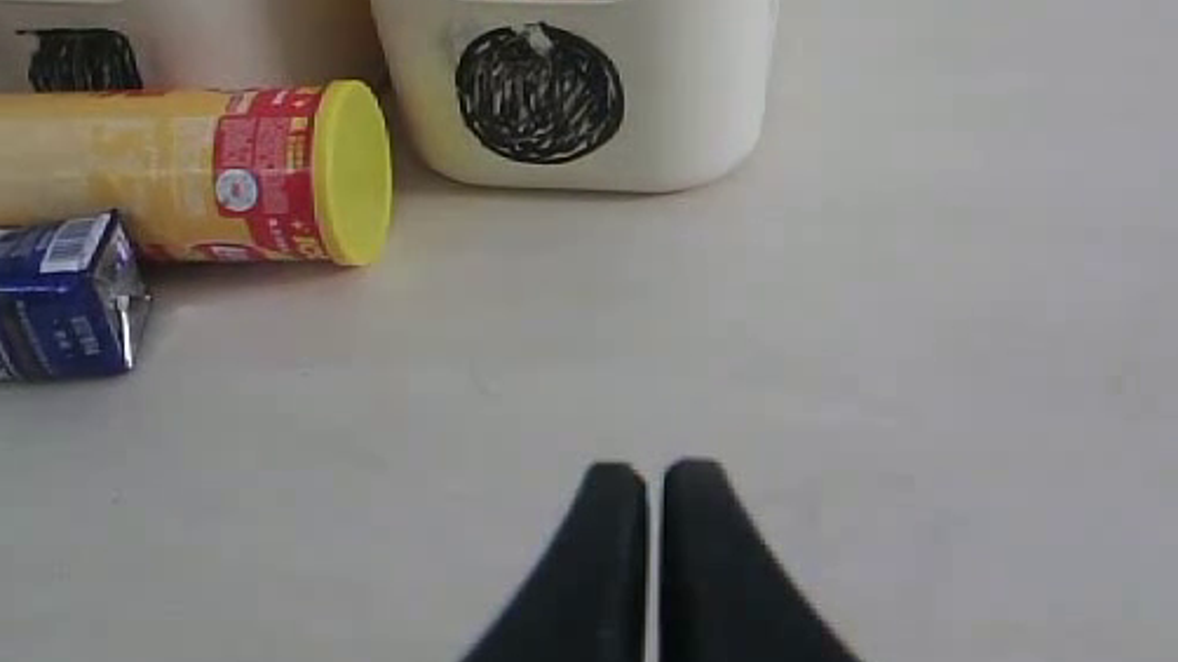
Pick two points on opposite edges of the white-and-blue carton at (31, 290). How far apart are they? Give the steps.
Physical span ≈ 5.2 cm
Endpoints: (27, 229), (38, 382)
Span in pixels = √((38 - 27)² + (382 - 229)²) = 153 px
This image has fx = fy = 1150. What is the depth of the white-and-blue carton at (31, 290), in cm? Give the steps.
Depth = focal length × physical span / span in pixels = 1150 × 5.2 / 153 = 39.1 cm
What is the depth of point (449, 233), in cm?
47.2
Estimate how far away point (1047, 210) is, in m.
0.465
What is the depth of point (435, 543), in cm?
34.2
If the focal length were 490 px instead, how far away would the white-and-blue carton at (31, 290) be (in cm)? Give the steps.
Depth = focal length × physical span / span in pixels = 490 × 5.2 / 153 = 16.7 cm
